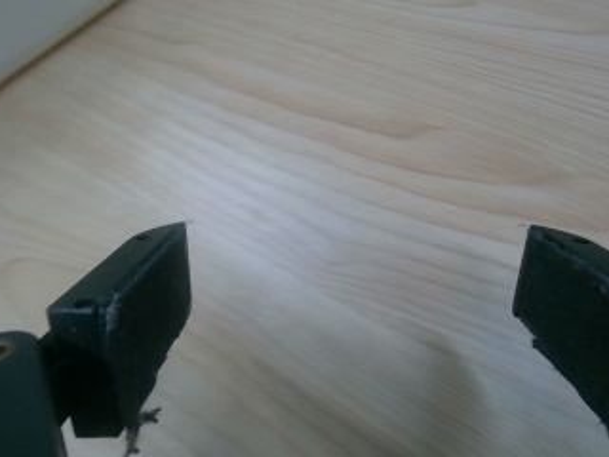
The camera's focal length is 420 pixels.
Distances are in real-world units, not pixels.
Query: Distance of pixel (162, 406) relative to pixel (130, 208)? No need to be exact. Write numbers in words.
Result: Seventy-four millimetres
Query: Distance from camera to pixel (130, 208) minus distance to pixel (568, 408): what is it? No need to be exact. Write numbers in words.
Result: Forty-six millimetres
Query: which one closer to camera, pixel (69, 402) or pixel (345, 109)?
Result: Pixel (69, 402)
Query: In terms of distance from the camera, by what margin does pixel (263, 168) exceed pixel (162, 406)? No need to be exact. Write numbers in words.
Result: Forty-five millimetres
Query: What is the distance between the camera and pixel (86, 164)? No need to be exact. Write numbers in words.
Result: One hundred seventy millimetres
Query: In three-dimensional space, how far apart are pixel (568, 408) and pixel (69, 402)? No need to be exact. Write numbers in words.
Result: One hundred twenty millimetres
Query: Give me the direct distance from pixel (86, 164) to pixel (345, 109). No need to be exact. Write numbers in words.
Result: One hundred ten millimetres
